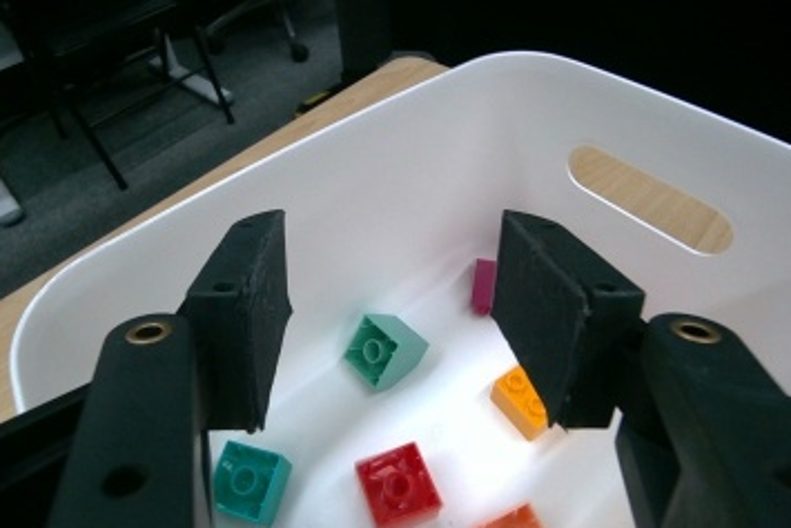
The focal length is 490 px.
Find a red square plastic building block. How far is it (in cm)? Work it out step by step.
Pixel: (404, 500)
Edges: (368, 499), (429, 478)
Span in the image = √((429 - 368)² + (499 - 478)²) = 65 px
True span ≈ 3.1 cm
Depth = focal length · true span / span in the image = 490 · 3.1 / 65 = 23.4 cm
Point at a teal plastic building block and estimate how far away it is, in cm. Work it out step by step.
Pixel: (388, 348)
Edges: (362, 375), (404, 323)
Span in the image = √((404 - 362)² + (375 - 323)²) = 67 px
True span ≈ 3.9 cm
Depth = focal length · true span / span in the image = 490 · 3.9 / 67 = 28.5 cm
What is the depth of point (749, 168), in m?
0.186
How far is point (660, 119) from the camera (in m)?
0.206
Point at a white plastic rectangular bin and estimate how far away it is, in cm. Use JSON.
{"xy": [393, 186], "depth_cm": 25.2}
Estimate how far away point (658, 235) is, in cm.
23.2
